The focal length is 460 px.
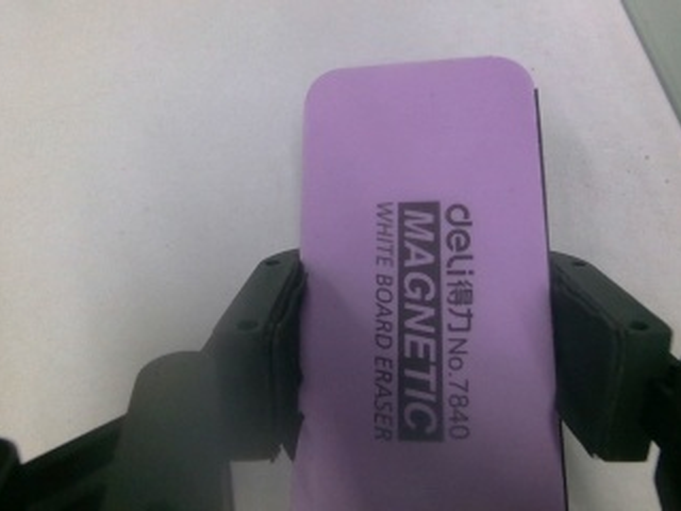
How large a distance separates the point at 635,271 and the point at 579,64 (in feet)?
0.20

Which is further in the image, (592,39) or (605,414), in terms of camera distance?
(592,39)

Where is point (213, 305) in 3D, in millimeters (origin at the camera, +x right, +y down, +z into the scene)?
(-34, 13, 127)

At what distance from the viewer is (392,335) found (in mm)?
82

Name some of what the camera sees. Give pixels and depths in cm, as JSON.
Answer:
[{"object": "purple whiteboard eraser", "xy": [428, 288], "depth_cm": 8.2}]

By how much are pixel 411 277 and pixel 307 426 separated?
3.3cm

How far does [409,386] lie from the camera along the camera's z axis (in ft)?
0.26

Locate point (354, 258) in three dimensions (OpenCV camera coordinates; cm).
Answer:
(0.3, 0.1, 8.5)

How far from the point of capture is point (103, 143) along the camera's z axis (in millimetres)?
144

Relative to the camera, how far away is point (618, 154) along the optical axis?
11.8 centimetres

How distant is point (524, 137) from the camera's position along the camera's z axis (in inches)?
3.20

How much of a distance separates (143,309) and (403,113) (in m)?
0.09

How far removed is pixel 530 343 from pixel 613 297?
0.051 ft

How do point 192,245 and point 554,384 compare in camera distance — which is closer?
point 554,384

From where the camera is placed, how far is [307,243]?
0.290 ft

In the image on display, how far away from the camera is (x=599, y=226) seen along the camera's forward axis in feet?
0.38

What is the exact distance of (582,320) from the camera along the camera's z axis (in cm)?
7.2

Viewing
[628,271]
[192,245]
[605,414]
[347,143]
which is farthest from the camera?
[192,245]
